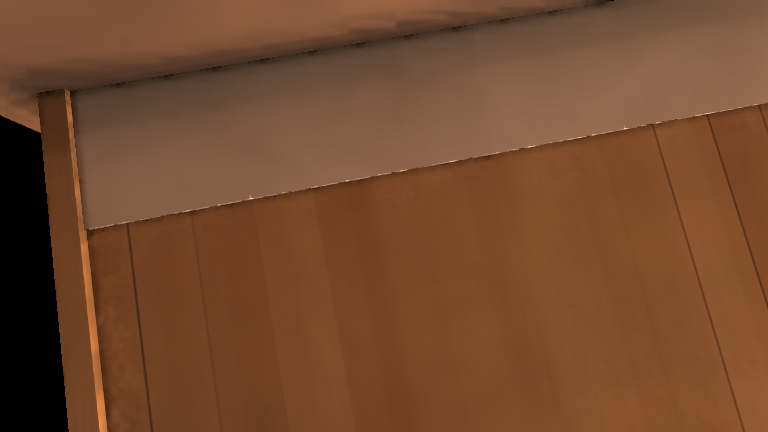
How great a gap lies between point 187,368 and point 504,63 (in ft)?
4.26

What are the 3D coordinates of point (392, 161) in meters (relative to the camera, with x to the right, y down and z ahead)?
(0.026, -0.164, 1.257)

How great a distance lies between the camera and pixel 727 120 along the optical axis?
1.32m

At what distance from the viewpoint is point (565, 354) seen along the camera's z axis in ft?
3.95

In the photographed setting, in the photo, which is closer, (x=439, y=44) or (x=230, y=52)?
(x=230, y=52)

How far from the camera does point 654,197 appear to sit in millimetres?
1280

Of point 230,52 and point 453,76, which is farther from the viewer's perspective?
point 453,76

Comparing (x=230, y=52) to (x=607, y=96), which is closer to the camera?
(x=230, y=52)

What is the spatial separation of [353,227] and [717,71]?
1260 millimetres

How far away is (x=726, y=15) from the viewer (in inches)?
53.78

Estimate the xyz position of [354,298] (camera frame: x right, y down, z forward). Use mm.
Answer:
(-85, 238, 1206)

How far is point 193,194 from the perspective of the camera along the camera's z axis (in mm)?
1222

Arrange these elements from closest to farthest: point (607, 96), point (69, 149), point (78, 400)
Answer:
point (78, 400)
point (69, 149)
point (607, 96)

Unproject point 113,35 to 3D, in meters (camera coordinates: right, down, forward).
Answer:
(-0.679, -0.453, 1.052)

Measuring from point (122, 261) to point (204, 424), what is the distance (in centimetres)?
51.2

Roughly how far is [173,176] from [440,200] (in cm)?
79.0

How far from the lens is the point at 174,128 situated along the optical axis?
124.8 cm

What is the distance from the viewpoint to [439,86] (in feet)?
4.25

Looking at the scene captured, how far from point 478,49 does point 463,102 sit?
184 millimetres

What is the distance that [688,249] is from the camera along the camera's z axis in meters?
1.26

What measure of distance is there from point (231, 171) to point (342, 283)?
465 millimetres

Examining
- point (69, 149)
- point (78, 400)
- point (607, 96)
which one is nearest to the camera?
point (78, 400)

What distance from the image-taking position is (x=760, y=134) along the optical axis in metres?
1.32
